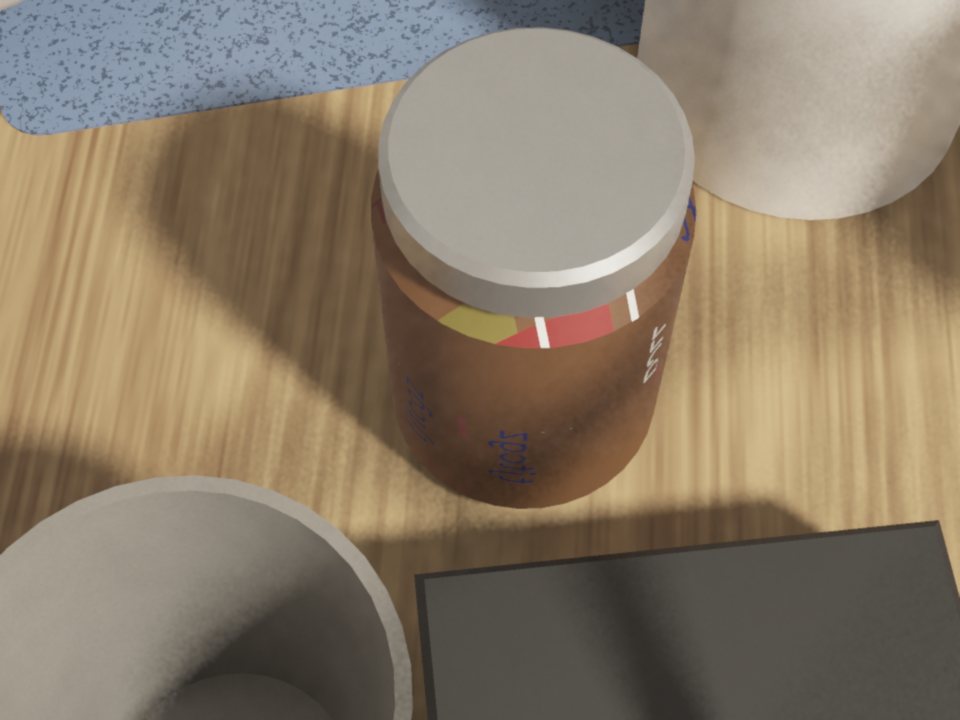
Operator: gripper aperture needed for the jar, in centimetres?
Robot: 6.0 centimetres
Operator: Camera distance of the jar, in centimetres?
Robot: 27.0 centimetres
